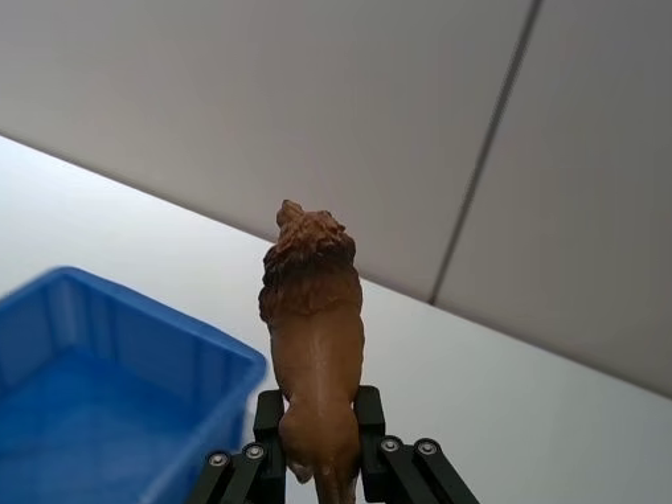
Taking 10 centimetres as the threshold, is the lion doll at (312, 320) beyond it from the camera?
yes
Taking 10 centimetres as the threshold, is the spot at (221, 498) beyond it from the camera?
yes
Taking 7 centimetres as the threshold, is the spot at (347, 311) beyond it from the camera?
yes
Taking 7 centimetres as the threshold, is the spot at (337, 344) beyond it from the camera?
yes
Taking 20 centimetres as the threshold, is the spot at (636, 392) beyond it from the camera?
yes
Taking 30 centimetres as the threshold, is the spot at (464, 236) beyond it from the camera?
yes
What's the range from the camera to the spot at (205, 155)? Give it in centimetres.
58.0 centimetres
